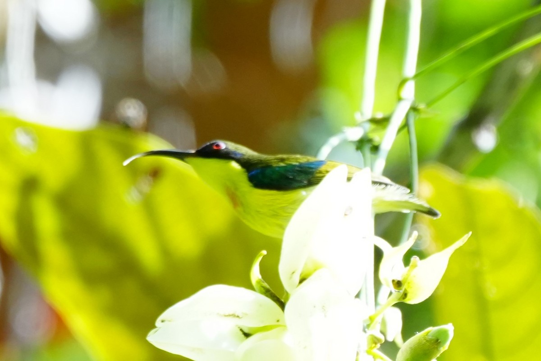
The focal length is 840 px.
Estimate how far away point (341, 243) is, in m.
0.231
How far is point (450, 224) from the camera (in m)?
0.358
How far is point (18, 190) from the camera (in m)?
0.392
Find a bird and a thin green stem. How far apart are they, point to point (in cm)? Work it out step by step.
Bird: at (277, 183), depth ≈ 29.2 cm
Thin green stem: at (412, 170), depth ≈ 27.5 cm
Gap in the image plane ≈ 4.4 cm
Depth gap = 29.2 - 27.5 = 1.7 cm
Total distance = √(gap in the image plane² + depth gap²) = √(4.4² + 1.7²) = 4.7 cm
